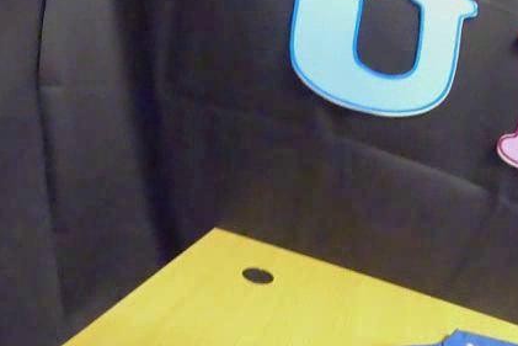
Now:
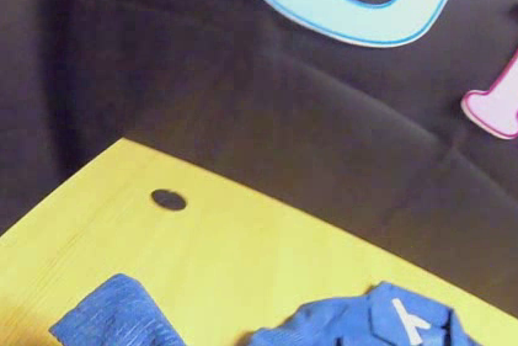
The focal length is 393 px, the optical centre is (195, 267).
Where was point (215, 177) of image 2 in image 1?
[298, 256]
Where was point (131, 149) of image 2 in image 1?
[222, 237]
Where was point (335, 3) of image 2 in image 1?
[368, 80]
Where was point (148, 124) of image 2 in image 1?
[235, 214]
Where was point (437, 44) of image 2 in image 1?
[462, 100]
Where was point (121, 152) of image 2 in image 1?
[214, 239]
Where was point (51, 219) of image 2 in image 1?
[158, 291]
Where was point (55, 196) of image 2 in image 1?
[156, 278]
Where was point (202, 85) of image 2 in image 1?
[276, 174]
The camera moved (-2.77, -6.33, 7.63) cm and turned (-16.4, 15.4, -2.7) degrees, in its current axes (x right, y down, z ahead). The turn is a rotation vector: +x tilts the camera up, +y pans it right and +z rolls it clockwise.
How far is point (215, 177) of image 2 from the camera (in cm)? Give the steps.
Same point in image 1: (298, 256)
Lens distortion: too large to triangulate
Estimated depth ≈ 67.3 cm
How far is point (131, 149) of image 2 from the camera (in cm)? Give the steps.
Same point in image 1: (222, 237)
Lens distortion: too large to triangulate
Estimated depth ≈ 66.5 cm
